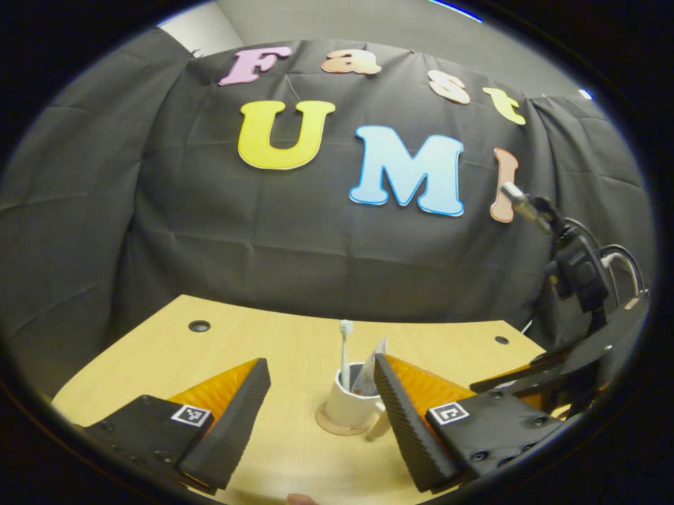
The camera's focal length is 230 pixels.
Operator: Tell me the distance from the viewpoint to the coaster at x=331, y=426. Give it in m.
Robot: Approximately 0.248 m.
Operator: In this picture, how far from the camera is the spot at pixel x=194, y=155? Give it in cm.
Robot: Approximately 63.5 cm.
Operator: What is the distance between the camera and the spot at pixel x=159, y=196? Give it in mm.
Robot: Roughly 634 mm from the viewpoint.
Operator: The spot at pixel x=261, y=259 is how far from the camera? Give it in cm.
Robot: 71.0 cm.
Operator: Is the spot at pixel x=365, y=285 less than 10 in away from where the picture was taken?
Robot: no
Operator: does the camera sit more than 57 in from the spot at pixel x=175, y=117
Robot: no
